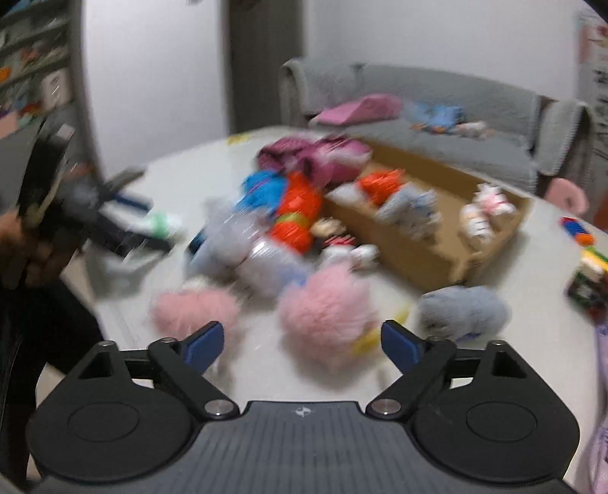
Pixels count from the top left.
Can you see whether the point at 129,133 or the pink fluffy pompom seen at 326,312 is farther from the camera?
Answer:
the point at 129,133
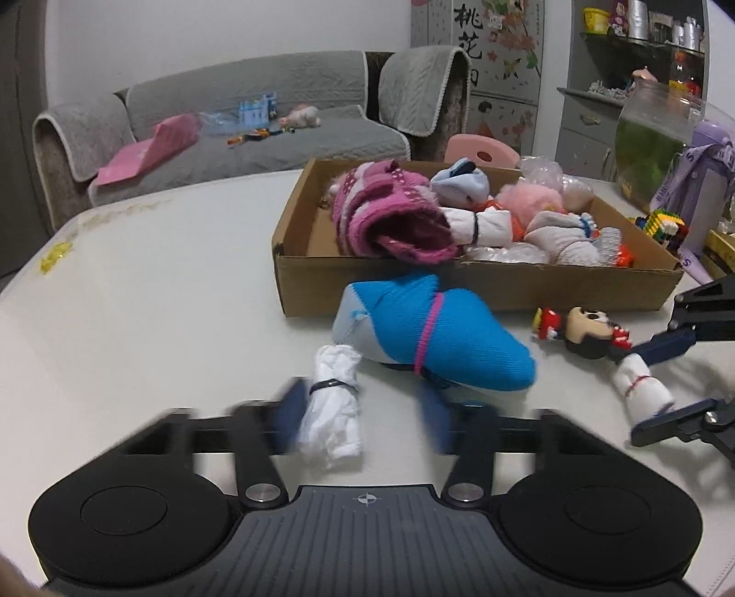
Can you see whether the point at 251,107 or the white tabletop seen at 161,299 is farther from the camera?
Answer:
the point at 251,107
